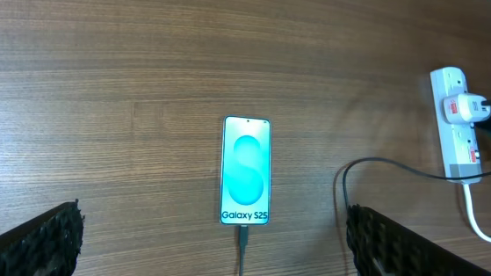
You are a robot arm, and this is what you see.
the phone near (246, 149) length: 145 mm
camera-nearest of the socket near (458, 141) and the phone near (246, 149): The phone
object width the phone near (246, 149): 69 mm
